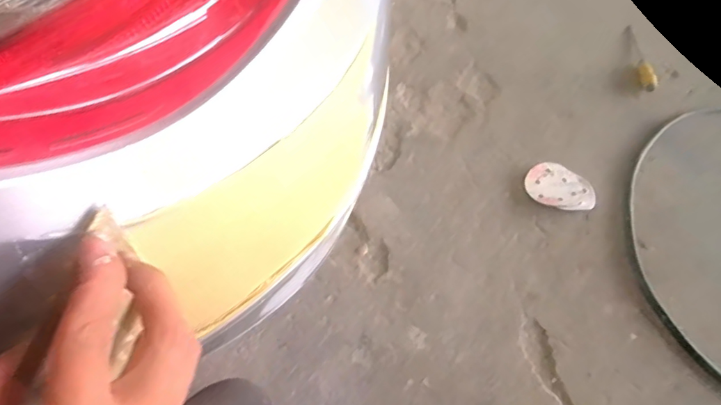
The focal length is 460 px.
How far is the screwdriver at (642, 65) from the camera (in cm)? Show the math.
Edges: (625, 29), (653, 90)
Real span across the view ≈ 18.1 cm
Span in pixels = √((653 − 625)² + (90 − 29)²) = 67 px
Depth = focal length × real span / span in pixels = 460 × 18.1 / 67 = 124.3 cm
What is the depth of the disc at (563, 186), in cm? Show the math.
Edges: (524, 178), (595, 197)
Real span across the view ≈ 16.2 cm
Span in pixels = √((595 − 524)² + (197 − 178)²) = 73 px
Depth = focal length × real span / span in pixels = 460 × 16.2 / 73 = 102.1 cm
